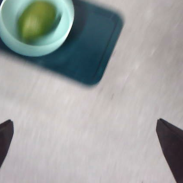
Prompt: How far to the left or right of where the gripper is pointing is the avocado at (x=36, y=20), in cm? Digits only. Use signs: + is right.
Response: -8.2

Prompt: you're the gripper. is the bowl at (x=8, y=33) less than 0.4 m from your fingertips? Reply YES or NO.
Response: YES

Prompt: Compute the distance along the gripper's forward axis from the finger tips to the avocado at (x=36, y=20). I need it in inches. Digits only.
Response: 9.4

